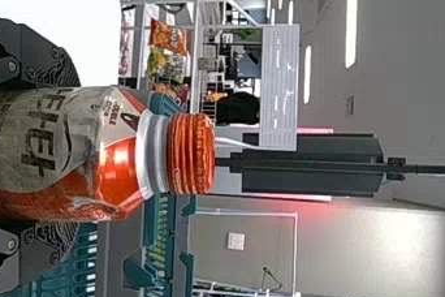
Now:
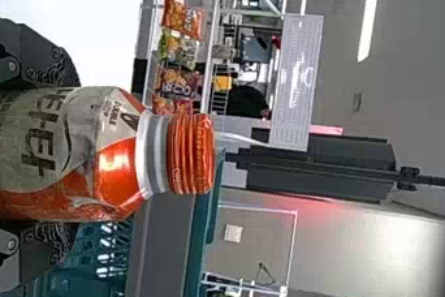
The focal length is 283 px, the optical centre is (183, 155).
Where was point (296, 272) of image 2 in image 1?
[301, 275]
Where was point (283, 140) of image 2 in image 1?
[272, 141]
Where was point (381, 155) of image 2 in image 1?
[369, 149]
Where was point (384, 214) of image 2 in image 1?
[383, 210]
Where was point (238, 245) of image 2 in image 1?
[243, 253]
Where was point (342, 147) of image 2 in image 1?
[330, 144]
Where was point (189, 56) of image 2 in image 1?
[177, 70]
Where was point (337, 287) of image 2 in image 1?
[344, 289]
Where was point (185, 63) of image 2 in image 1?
[174, 77]
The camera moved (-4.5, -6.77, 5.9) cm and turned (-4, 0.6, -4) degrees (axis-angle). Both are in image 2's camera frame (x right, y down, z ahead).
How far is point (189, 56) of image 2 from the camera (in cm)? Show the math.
Same point in image 1: (177, 70)
Lens distortion: small
Without the rotation = (177, 70) rotated by (4, -0.6, 4) degrees = (181, 48)
Disparity in x = 181 − 189 = -8 px, too small to triangulate
Estimated depth ≈ 148.9 cm
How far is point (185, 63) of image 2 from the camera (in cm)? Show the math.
Same point in image 1: (174, 77)
Lens distortion: small
Without the rotation = (174, 77) rotated by (4, -0.6, 4) degrees = (177, 55)
Disparity in x = 177 − 185 = -8 px, too small to triangulate
Estimated depth ≈ 148.5 cm
